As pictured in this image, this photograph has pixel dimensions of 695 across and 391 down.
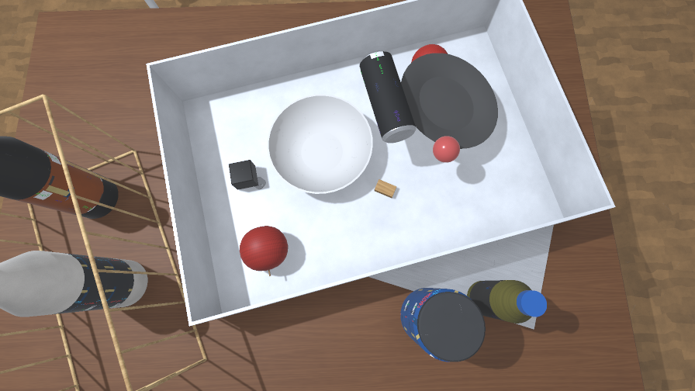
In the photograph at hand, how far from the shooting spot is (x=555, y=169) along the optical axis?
0.62 metres

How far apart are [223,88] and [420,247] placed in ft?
1.49

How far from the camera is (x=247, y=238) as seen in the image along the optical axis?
1.840 feet

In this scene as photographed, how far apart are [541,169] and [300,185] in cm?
42.1

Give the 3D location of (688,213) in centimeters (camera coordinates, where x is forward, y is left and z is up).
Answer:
(134.7, -123.7, -6.6)

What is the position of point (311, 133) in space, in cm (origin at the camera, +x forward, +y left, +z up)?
(66.6, 6.5, 11.2)

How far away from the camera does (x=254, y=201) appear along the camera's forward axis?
643 mm

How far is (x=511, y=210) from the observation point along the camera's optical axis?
2.080 feet

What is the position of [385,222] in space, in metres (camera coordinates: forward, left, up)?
(0.632, -0.065, -0.046)

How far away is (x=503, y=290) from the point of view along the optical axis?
0.48 metres

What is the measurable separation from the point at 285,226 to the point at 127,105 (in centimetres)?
38.1

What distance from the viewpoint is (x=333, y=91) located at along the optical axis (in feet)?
2.26

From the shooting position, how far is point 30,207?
2.111 ft

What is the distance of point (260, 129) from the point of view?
2.211ft

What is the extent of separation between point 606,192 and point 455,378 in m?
0.35

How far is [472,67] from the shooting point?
2.100ft

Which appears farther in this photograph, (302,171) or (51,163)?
(302,171)

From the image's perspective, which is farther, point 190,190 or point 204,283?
point 190,190

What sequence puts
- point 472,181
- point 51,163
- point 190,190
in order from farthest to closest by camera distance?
point 472,181 → point 190,190 → point 51,163

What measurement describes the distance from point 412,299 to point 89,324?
0.52 meters

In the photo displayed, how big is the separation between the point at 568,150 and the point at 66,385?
86.4cm

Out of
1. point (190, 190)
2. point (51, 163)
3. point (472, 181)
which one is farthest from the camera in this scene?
point (472, 181)
